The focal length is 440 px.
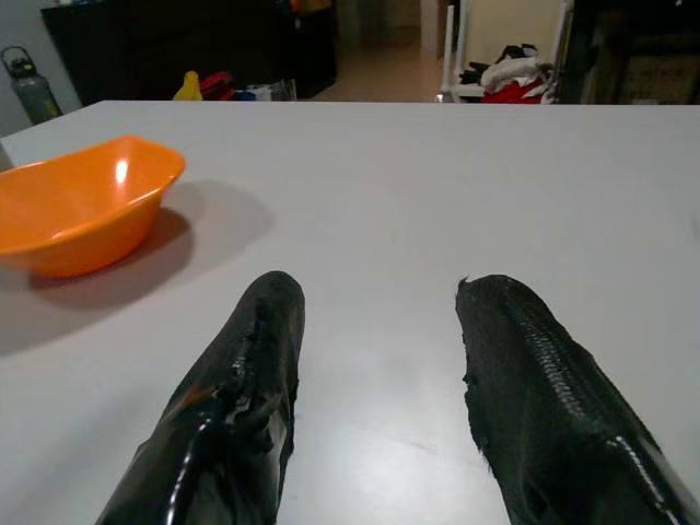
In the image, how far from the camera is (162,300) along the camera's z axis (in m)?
0.289

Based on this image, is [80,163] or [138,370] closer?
[138,370]

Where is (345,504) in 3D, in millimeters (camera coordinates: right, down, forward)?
(-2, 91, 164)

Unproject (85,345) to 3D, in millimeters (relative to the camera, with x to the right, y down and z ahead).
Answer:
(-156, 51, 261)

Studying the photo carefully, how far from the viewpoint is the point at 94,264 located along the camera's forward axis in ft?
1.024

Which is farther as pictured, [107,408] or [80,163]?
[80,163]

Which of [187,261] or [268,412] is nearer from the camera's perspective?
[268,412]

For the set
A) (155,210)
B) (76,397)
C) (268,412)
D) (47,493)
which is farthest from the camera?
(155,210)

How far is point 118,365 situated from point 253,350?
0.706ft

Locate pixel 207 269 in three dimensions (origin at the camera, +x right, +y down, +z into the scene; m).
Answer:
(-0.101, 0.008, 0.313)

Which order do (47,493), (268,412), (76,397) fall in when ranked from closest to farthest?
(268,412) < (47,493) < (76,397)

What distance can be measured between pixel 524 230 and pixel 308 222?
160 millimetres

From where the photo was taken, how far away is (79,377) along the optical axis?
23.9 centimetres

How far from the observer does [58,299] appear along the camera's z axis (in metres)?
0.301

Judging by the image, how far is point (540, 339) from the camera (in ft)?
0.227

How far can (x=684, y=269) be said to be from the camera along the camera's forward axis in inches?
10.03

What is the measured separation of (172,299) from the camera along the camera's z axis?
0.289 m

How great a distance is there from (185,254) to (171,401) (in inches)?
11.34

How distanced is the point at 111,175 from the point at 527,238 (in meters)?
0.347

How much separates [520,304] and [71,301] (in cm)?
31.0

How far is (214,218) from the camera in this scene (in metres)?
0.374

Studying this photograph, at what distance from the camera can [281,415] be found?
0.068 m

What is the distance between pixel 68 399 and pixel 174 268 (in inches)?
4.47
